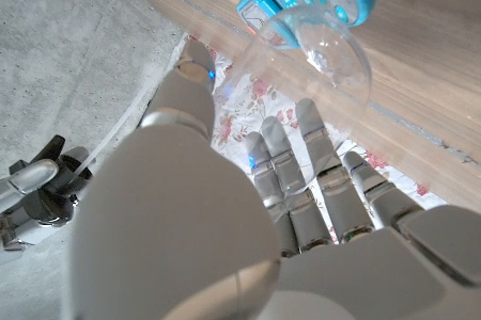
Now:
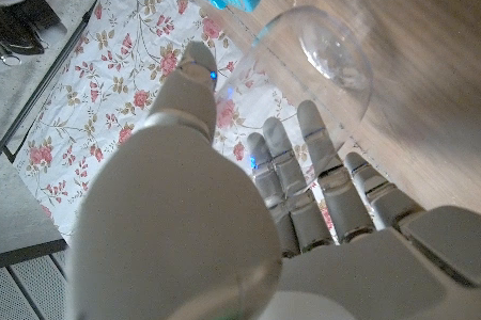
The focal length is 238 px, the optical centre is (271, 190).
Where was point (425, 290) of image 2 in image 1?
on the gripper
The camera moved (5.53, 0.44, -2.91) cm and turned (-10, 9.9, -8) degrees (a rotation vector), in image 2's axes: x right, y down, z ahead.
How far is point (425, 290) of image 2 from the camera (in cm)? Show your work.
Match in image 1: it moves with the camera, so can't triangulate
Depth by eye ≈ 5.5 cm
